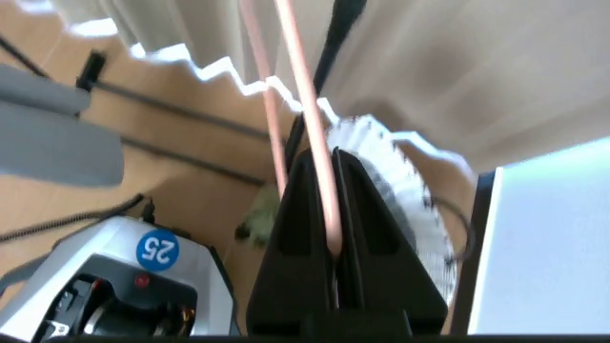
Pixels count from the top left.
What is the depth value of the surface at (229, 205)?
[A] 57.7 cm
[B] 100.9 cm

[B] 100.9 cm

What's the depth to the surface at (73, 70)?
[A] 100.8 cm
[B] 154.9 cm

[A] 100.8 cm

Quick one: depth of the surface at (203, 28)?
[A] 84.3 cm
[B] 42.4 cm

[A] 84.3 cm

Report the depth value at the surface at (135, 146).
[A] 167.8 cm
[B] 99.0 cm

[B] 99.0 cm

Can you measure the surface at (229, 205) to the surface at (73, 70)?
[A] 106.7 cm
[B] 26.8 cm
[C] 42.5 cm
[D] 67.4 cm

[D] 67.4 cm

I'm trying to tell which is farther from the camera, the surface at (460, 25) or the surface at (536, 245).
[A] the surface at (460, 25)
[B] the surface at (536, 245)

[B] the surface at (536, 245)

